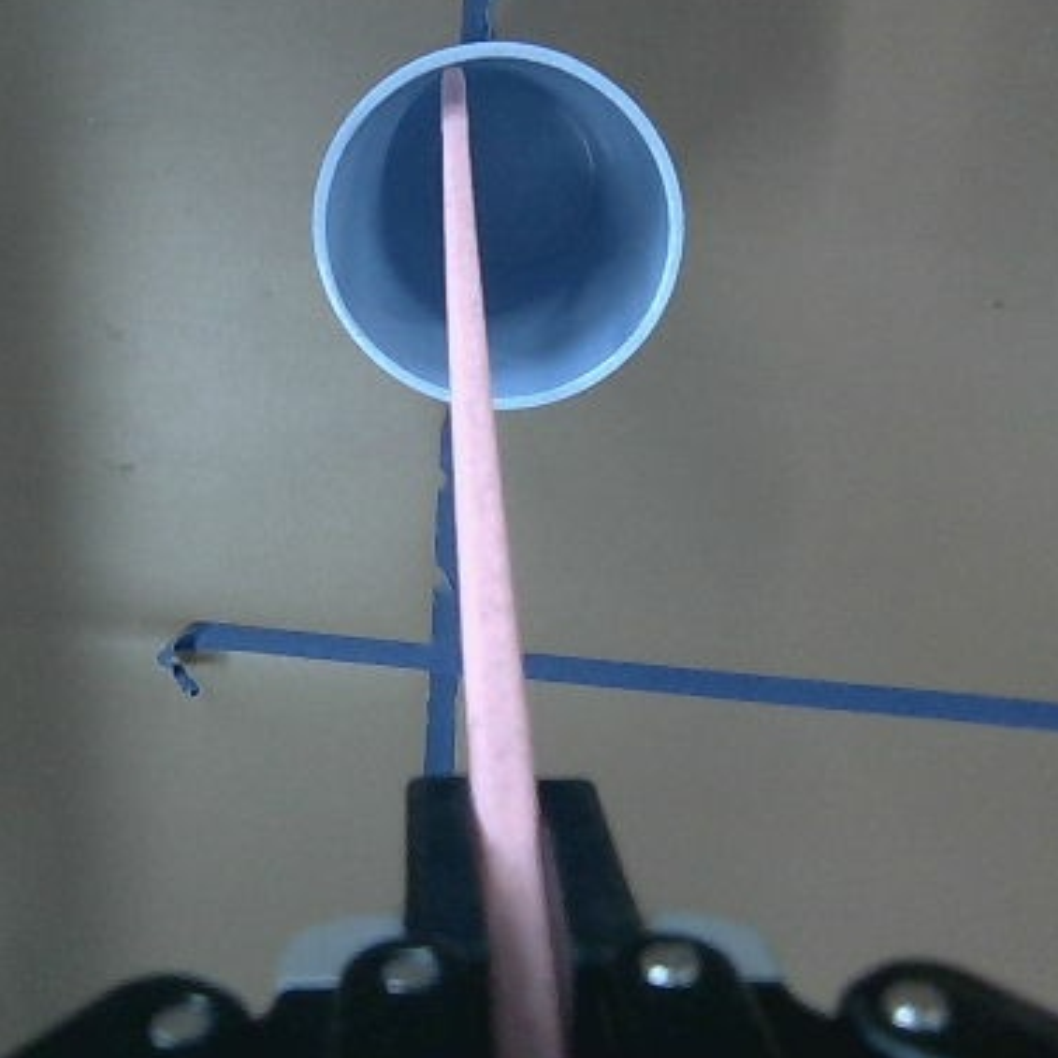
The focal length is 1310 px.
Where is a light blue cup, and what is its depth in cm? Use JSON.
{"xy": [576, 189], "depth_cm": 37.4}
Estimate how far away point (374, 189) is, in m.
0.324
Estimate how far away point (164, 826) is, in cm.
46.8
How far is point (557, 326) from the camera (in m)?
0.328
